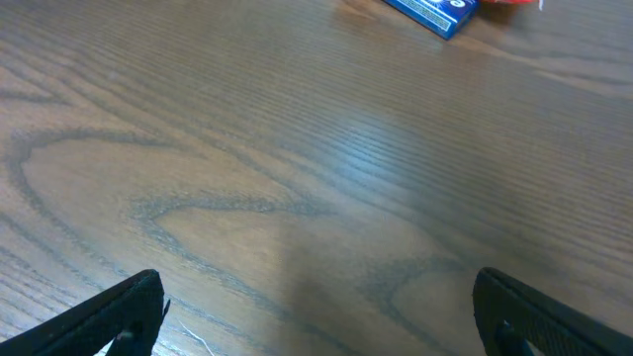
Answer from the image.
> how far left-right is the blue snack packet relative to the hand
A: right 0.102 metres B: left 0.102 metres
A: right 0.102 metres
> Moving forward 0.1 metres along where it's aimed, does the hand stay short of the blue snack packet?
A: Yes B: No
A: Yes
